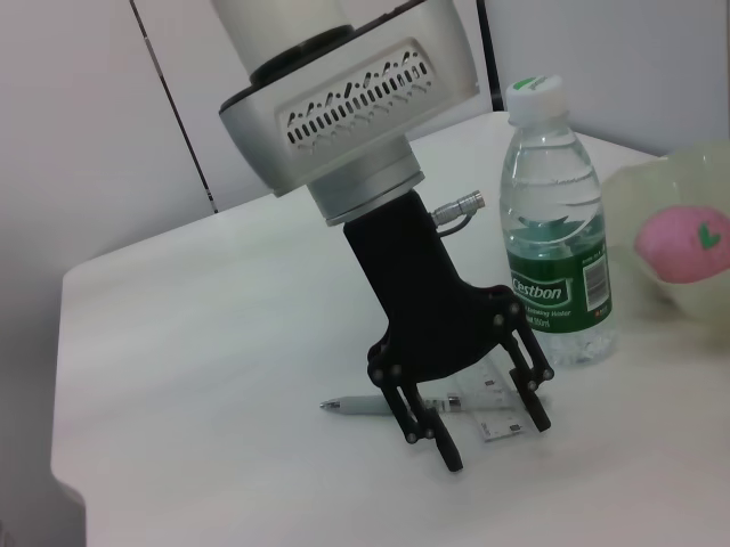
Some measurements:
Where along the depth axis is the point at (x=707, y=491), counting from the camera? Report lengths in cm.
Approx. 34.0 centimetres
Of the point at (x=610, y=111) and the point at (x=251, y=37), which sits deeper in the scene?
The point at (x=610, y=111)
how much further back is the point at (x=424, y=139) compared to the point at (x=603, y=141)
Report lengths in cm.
Approx. 16.9 centimetres
